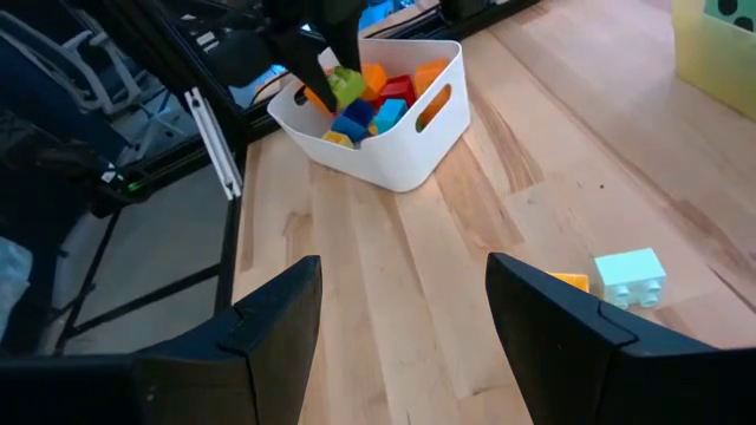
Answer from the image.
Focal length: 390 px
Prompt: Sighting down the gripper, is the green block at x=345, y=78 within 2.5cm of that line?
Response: Nope.

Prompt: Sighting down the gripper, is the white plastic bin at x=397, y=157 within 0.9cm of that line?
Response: Nope.

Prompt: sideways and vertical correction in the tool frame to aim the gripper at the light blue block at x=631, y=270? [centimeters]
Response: 13.8cm right and 5.6cm down.

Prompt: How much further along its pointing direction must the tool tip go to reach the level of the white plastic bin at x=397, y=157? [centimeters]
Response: 23.4cm.

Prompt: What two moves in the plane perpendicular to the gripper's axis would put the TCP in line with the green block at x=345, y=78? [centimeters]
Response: 4.0cm left and 4.4cm up.

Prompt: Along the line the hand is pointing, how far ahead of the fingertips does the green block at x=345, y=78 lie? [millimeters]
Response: 295mm.

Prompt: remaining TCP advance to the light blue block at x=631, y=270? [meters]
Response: 0.100m.

